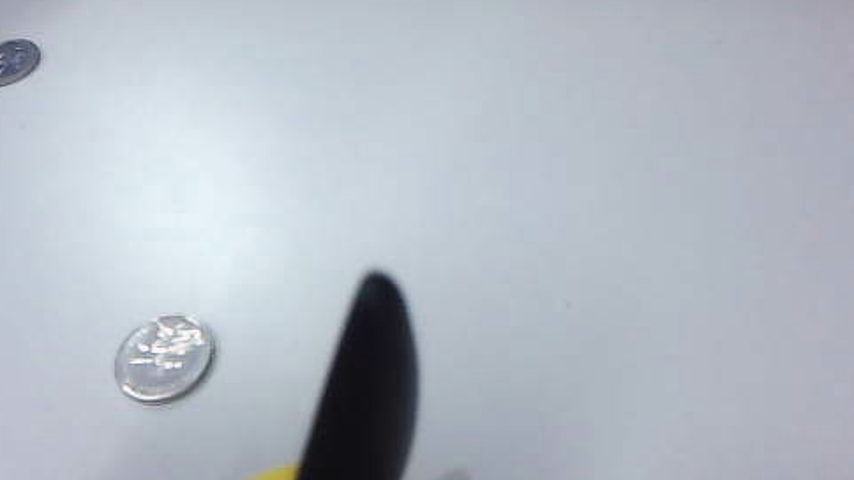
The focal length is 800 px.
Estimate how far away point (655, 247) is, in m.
0.152
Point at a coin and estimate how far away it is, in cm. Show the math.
Location: (163, 359)
Opposite edges: (128, 394), (199, 323)
Size in pixels = sqrt((199 - 128)^2 + (394 - 323)^2) = 100 px
True size ≈ 1.8 cm
Depth = focal length * true size / size in pixels = 800 * 1.8 / 100 = 14.4 cm
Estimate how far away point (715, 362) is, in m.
0.135
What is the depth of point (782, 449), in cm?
12.4
